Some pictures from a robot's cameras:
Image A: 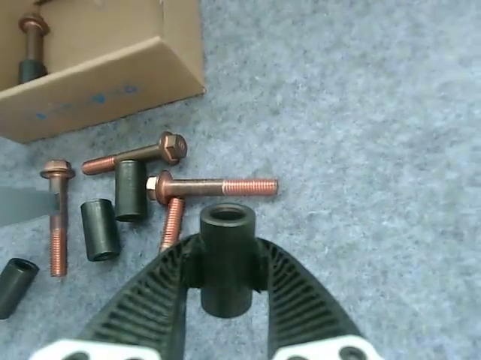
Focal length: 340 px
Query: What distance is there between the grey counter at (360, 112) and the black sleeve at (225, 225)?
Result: 119 millimeters
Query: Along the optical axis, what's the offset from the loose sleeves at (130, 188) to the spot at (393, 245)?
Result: -37 millimeters
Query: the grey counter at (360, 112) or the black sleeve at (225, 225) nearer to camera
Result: the black sleeve
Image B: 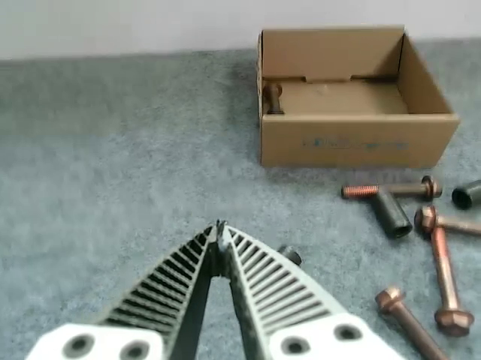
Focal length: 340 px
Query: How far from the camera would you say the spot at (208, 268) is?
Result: 115 millimeters
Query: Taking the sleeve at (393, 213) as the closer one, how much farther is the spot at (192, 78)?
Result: 153 millimeters
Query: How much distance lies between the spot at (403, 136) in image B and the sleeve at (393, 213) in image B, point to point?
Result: 65 millimeters
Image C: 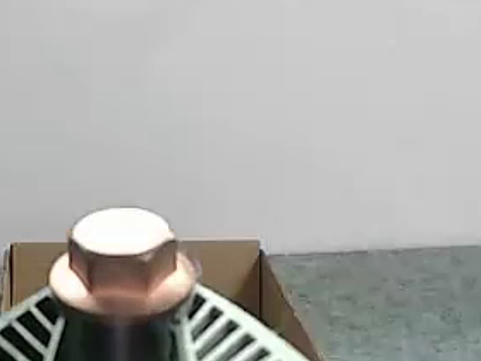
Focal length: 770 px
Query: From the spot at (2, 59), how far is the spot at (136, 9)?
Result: 88 millimeters
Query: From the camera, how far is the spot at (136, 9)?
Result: 477 millimeters
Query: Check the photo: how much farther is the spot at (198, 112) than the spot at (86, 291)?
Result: 402 millimeters
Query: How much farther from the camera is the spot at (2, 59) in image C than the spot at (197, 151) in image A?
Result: 251 millimeters
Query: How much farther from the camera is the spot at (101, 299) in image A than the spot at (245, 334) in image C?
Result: 91 millimeters
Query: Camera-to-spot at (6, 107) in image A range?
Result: 208 millimeters
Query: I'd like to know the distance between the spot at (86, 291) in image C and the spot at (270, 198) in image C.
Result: 450 millimeters
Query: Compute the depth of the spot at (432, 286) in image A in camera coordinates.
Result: 154 millimeters
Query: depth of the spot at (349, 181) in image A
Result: 177 millimeters
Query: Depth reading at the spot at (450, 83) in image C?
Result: 577 millimeters
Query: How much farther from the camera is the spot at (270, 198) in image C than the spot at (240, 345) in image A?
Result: 393 millimeters
